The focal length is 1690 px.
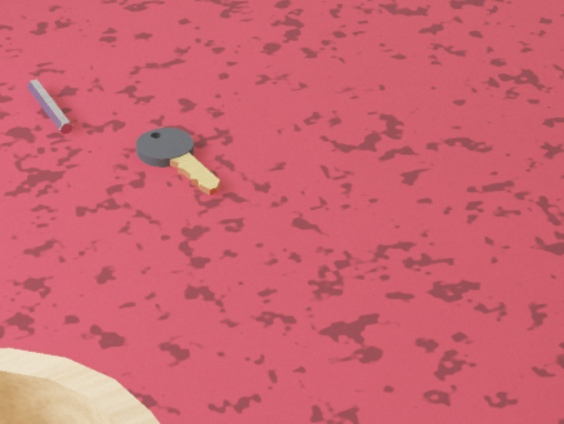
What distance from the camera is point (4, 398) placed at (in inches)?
15.57

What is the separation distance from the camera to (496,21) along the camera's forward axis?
68.2 centimetres

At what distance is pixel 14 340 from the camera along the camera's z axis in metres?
0.517

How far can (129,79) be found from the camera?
64.4 cm

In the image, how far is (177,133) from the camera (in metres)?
0.606

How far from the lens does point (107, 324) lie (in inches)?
20.61
